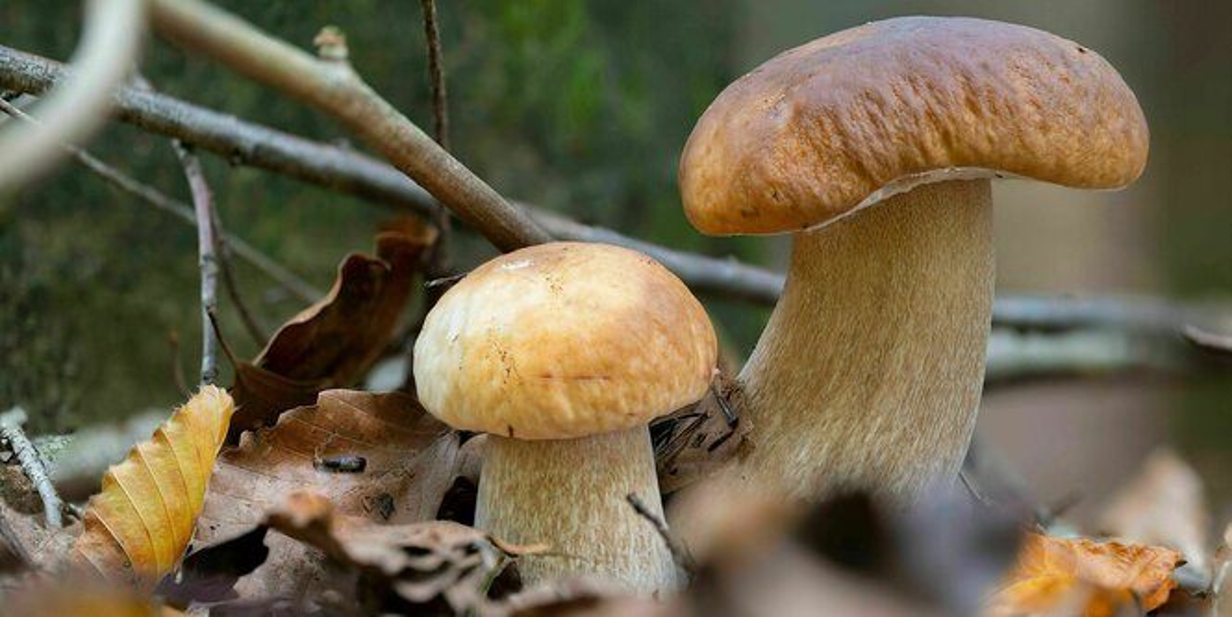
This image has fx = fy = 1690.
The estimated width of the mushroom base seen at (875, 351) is 55 millimeters.
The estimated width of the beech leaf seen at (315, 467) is 45 millimeters.
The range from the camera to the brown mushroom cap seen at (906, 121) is 369 millimeters.
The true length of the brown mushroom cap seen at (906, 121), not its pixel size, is 100 millimeters.
